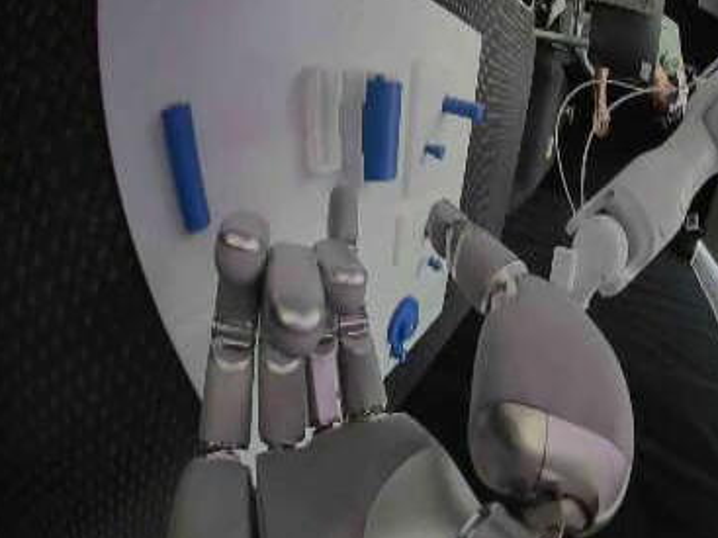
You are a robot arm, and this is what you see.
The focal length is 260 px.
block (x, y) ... (x=382, y=124)
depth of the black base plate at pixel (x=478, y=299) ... No black base plate visible.
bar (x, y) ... (x=180, y=163)
